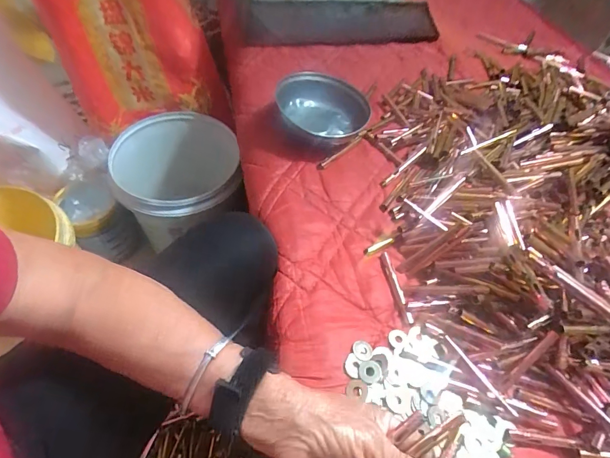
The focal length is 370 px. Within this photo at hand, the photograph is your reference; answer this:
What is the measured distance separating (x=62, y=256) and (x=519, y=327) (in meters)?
0.446

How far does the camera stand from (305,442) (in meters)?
0.260

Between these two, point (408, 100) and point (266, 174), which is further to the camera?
point (408, 100)

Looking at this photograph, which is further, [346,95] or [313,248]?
[346,95]

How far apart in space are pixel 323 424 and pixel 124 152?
0.815 metres

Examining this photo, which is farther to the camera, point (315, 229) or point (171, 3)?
point (171, 3)

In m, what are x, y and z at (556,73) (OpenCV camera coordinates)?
(0.460, -0.284, 0.669)

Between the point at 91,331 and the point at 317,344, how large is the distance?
0.203 meters

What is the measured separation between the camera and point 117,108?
84.1 cm

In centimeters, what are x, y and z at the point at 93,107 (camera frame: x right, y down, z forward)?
(-47.2, -27.1, 81.8)

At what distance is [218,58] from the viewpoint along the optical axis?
1.060 meters

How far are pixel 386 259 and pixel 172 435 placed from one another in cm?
52.6

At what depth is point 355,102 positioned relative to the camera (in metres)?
0.572

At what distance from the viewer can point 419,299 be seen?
408 mm

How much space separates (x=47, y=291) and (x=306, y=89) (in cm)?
44.2

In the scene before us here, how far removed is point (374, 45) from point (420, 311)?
20.58 inches

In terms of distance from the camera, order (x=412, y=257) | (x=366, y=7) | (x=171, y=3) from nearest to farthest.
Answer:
1. (x=412, y=257)
2. (x=366, y=7)
3. (x=171, y=3)

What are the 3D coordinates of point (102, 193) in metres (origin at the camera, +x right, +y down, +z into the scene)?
(-0.470, -0.081, 0.851)

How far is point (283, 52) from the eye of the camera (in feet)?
2.341

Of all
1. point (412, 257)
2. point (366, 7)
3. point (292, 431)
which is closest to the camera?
point (292, 431)

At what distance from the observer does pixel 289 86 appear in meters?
0.553

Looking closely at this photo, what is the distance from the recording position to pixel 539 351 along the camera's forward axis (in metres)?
0.358

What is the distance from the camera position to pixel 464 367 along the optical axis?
1.211 ft
